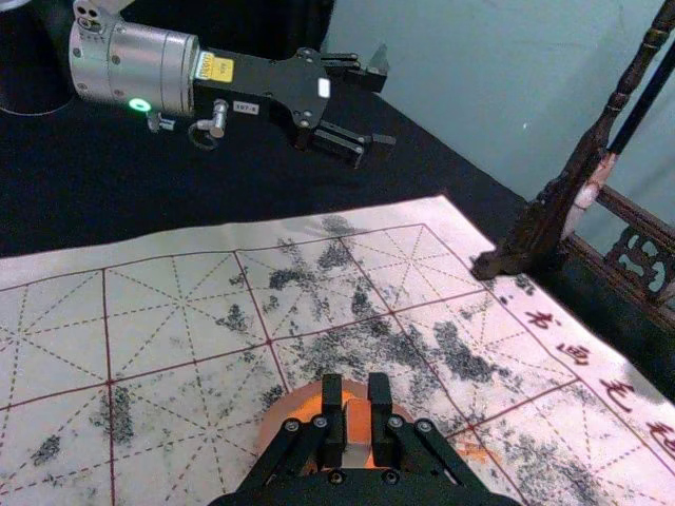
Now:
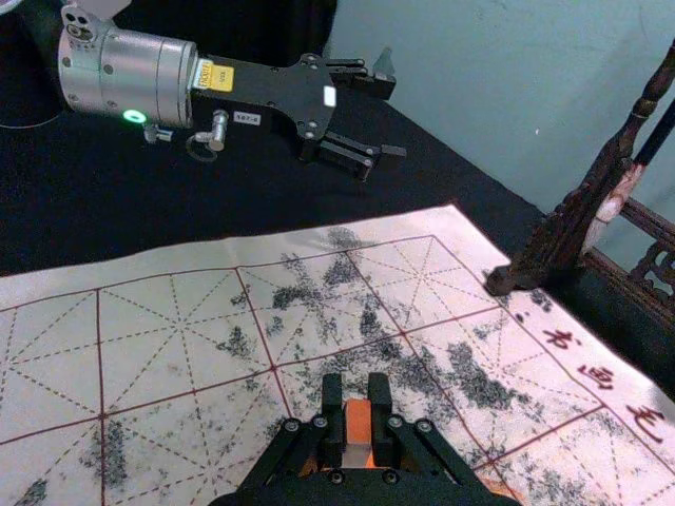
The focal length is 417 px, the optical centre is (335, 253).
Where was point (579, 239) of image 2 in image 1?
[559, 225]
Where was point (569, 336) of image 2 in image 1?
[549, 318]
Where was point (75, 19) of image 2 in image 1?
[86, 12]
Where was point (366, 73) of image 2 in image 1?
[359, 66]
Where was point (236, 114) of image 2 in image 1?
[236, 103]
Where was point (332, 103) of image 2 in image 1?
[326, 95]
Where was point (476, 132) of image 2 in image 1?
[467, 126]
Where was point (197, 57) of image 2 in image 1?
[199, 49]
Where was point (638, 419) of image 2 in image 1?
[610, 391]
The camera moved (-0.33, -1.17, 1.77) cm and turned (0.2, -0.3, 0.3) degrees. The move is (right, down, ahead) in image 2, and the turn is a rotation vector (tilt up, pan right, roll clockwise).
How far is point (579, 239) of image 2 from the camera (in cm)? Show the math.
Same point in image 1: (559, 225)
Lens distortion: small
With the camera's turn undone = (559, 225) rotated by (-0.2, 0.3, -0.3) degrees = (562, 225)
Parallax in x = 562 - 579 = -17 px
Pixels from centre = 562 - 335 = 227 px
Depth = (focal length * move right - pixels from centre * move ahead) / parallax = (417 * (-0.33) - 227 * 1.77) / (-17) = (-137.61 - 401.79) / (-17) = -539.4 / (-17) = 31.7 cm
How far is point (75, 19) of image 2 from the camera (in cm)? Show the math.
Same point in image 1: (86, 12)
Lens distortion: small
With the camera's turn undone = (86, 12) rotated by (-0.2, 0.3, -0.3) degrees = (88, 16)
Parallax in x = 88 - 75 = 13 px
Pixels from centre = 88 - 335 = -247 px
Depth = (focal length * move right - pixels from centre * move ahead) / parallax = (417 * (-0.33) - (-247) * 1.77) / 13 = (-137.61 - (-437.19)) / 13 = 299.58 / 13 = 23.0 cm
